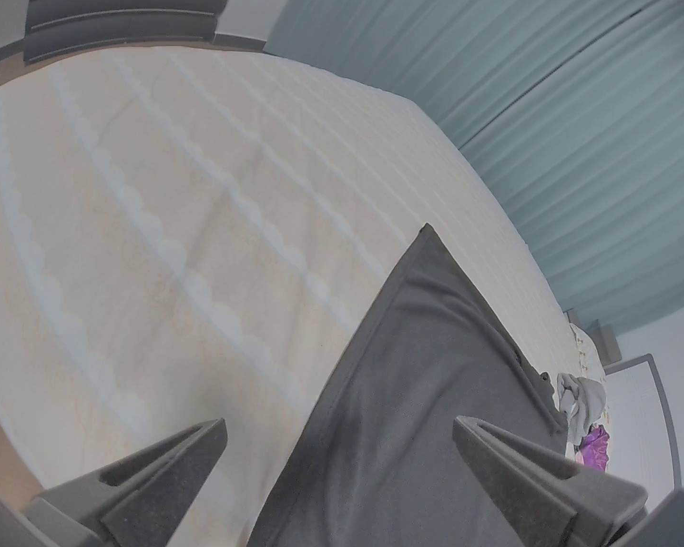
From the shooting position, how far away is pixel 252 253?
18.3 centimetres

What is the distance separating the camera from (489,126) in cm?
116.8

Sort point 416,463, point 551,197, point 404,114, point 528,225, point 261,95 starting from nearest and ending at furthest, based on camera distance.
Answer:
point 416,463
point 261,95
point 404,114
point 551,197
point 528,225

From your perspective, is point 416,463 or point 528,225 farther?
point 528,225

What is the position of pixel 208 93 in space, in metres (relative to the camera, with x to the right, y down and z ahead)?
(-0.161, -0.226, 0.249)

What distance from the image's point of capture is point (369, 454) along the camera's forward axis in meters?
0.152

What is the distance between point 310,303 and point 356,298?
49 millimetres

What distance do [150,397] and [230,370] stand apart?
4.9cm

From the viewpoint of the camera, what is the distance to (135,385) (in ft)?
0.329

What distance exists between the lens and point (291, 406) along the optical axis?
146mm

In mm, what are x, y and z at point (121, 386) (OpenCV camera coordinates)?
(-118, 57, 95)

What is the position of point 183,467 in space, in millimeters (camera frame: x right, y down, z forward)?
(-50, 59, 54)

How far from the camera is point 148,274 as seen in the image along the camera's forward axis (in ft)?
0.429

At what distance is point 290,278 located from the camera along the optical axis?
19.3cm

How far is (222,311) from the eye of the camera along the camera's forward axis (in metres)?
0.150

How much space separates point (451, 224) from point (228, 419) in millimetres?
476

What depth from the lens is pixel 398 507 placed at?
0.138m

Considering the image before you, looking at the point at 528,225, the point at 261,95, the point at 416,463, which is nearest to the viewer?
the point at 416,463

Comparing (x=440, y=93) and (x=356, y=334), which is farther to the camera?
(x=440, y=93)

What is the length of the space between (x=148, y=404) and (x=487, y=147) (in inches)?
65.58

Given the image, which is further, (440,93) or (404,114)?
(440,93)

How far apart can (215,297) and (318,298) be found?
0.080m

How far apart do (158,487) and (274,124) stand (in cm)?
35.2
